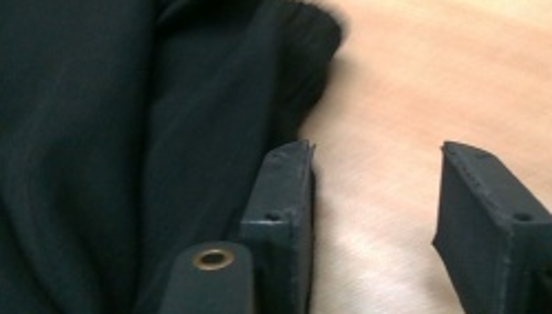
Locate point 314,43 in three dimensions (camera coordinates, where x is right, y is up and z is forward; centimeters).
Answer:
(1.4, 4.0, 16.9)

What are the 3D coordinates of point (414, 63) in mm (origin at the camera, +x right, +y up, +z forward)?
(49, 33, 164)

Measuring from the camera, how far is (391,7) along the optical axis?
177mm

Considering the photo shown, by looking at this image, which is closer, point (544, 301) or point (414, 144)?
point (544, 301)

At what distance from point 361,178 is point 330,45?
50 mm

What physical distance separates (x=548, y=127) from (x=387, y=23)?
6.8 cm

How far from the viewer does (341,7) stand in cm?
18.2

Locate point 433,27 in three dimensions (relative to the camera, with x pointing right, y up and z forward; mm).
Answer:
(58, 47, 169)

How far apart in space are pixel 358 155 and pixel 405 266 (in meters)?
0.04

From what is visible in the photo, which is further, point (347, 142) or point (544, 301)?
point (347, 142)

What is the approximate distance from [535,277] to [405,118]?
9.2cm

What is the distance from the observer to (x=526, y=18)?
0.16 metres

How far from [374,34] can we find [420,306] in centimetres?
9.7

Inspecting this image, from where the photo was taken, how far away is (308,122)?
6.43 inches

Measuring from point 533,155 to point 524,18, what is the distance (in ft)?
0.18

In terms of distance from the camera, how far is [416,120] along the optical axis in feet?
0.50

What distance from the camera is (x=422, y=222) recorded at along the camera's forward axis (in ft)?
0.46

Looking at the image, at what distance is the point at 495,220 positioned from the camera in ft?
0.23

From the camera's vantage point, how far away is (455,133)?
149 millimetres

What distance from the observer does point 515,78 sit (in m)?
0.15
